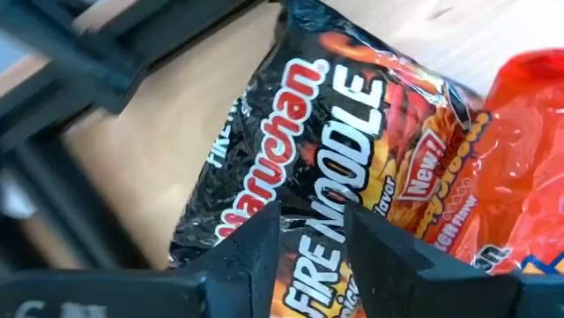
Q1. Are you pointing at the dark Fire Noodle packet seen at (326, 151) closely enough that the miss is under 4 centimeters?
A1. yes

